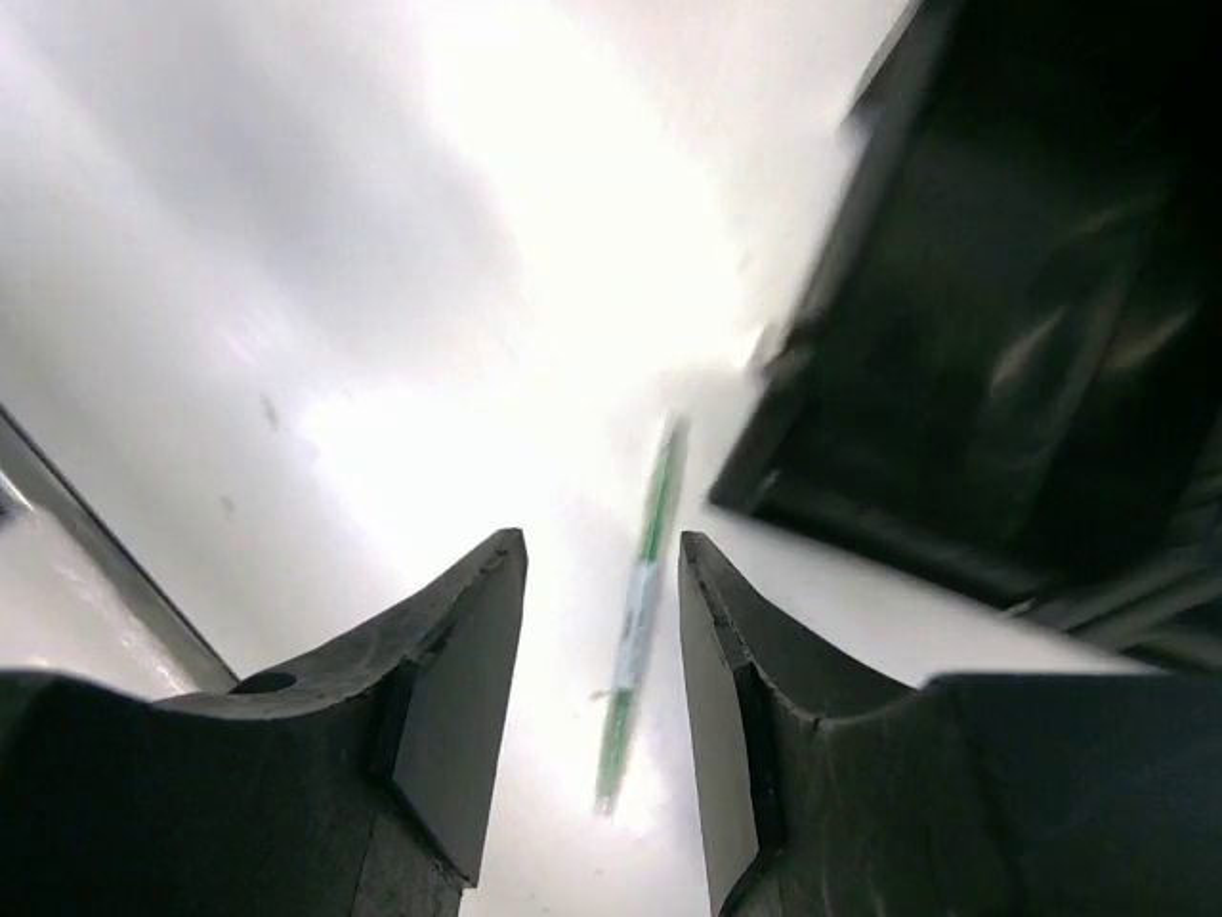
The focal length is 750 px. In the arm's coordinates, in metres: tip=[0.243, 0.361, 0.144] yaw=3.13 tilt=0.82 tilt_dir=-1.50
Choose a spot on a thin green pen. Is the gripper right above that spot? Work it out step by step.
Thin green pen: pixel (669, 467)
Going straight down, the gripper lands at: (644, 486)
Error right in the picture ≈ 0.008 m
Error up in the picture ≈ 0.007 m
Picture right, in the arm's axes = (cos(yaw), sin(yaw)) = (cos(3.13), sin(3.13)) = (-1.000, 0.012)
Picture up, in the arm's axes = (-sin(yaw), cos(yaw)) = (-0.012, -1.000)
Move = error right * picture right + error up * picture up = 0.008 * (-1.000, 0.012) + 0.007 * (-0.012, -1.000) = (-0.008, -0.007) m
Goal = tip + move = (0.243, 0.361) + (-0.008, -0.007) = (0.235, 0.354) m
Distance to move = sqrt((-0.008)^2 + (-0.007)^2) = 0.011 m
Lined up (within 0.02 m)? 0.011 < 0.02, so yes
